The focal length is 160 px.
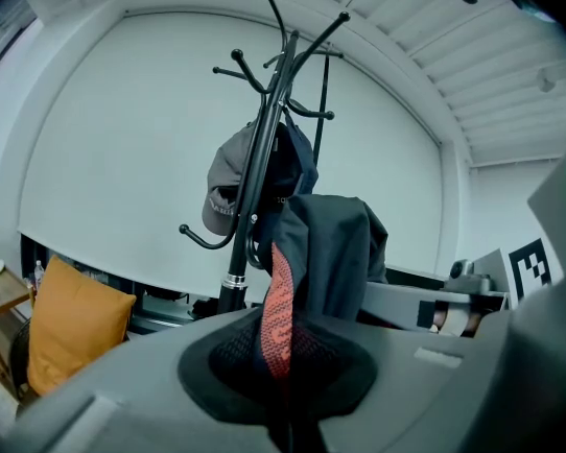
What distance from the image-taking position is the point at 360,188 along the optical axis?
862 mm

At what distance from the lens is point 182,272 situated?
547 millimetres

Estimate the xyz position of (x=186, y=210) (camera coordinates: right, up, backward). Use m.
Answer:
(-0.380, 0.067, -0.557)

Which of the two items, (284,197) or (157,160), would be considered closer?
(284,197)

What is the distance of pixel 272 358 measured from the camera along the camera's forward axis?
72 millimetres

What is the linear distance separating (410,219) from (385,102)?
1005 mm

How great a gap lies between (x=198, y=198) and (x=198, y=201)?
13 mm

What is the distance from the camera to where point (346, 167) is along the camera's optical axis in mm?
826

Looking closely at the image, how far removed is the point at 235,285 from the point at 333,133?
91.1 cm

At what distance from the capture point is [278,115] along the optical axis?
0.912 ft

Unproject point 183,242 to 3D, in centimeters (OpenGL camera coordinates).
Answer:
(-39.4, -6.2, -55.2)

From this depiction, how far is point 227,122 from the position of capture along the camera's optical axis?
0.61 m

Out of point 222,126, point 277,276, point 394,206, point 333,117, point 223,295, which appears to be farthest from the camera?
point 394,206

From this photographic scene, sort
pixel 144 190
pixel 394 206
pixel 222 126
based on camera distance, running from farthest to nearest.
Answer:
1. pixel 394 206
2. pixel 222 126
3. pixel 144 190

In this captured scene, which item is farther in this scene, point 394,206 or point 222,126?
point 394,206

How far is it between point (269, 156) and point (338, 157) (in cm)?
67.6

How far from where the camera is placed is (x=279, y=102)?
27.4 cm

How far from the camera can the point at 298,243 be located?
10.7cm

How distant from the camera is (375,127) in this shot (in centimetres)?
94.0

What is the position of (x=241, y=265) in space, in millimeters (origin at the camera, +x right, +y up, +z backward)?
(-74, -71, -271)

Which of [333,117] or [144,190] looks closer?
[333,117]

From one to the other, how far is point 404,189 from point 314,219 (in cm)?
133.5

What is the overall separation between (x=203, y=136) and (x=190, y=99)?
21.9cm
